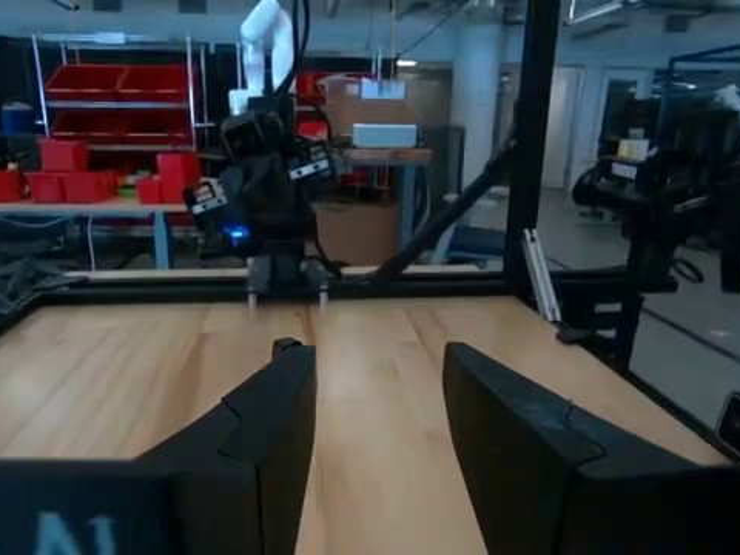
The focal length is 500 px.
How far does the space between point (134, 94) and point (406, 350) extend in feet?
16.216

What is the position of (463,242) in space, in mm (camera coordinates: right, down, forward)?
(515, -193, 2818)

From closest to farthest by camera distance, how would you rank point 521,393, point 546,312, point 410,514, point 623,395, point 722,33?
point 521,393, point 410,514, point 623,395, point 546,312, point 722,33

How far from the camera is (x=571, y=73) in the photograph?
17.636 ft

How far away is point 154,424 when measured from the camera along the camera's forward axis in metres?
0.441

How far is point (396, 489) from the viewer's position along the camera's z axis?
37.4 cm

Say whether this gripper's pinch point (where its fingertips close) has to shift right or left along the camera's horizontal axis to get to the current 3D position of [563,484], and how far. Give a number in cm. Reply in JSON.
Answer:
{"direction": "right", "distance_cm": 2.0}

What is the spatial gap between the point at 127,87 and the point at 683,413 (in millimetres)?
5271

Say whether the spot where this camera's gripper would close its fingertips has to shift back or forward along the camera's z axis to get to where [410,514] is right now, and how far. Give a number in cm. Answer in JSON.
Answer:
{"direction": "forward", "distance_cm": 24.1}

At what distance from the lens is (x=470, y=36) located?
17.021 feet

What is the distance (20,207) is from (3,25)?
3.725 meters

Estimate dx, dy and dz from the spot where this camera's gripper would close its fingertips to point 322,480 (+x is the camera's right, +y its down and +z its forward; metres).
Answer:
(-0.041, 0.136, 0.272)

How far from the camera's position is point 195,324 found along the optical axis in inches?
26.61

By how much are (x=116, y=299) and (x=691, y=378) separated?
2976 millimetres

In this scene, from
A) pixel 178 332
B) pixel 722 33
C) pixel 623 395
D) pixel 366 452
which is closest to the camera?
pixel 366 452

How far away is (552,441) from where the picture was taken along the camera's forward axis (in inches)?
2.60

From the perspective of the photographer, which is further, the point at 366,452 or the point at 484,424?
the point at 366,452

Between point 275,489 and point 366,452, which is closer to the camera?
point 275,489

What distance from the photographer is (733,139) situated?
2.452ft

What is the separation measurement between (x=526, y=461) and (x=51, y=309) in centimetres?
80.9

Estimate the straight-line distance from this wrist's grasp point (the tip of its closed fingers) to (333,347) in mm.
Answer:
515

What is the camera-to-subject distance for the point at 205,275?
0.842 meters

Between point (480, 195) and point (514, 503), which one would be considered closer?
point (514, 503)

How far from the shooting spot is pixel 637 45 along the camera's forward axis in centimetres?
533.0

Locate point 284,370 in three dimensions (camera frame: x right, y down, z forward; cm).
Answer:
(-1.5, 1.6, 8.7)

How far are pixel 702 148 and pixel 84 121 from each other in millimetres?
5083

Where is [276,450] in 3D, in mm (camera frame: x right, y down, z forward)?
(-12, 22, 63)
